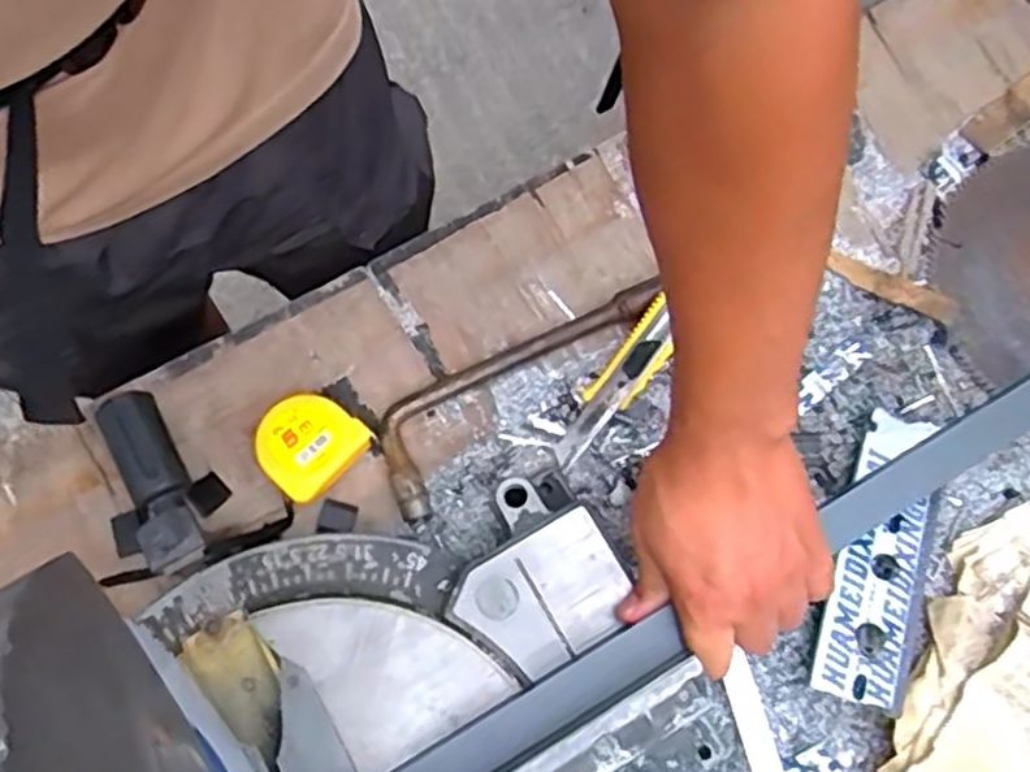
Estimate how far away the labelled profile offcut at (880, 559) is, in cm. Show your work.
Edge pixels: (917, 422), (853, 702)
Actual size ≈ 20.3 cm
Size in pixels = √((917 - 853)² + (702 - 422)²) = 287 px
Focal length ≈ 860 px
Depth = focal length · actual size / size in pixels = 860 · 20.3 / 287 = 60.8 cm
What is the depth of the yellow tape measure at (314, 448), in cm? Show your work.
Edge pixels: (267, 478), (341, 406)
Actual size ≈ 7.4 cm
Size in pixels = √((341 - 267)² + (478 - 406)²) = 103 px
Depth = focal length · actual size / size in pixels = 860 · 7.4 / 103 = 61.8 cm
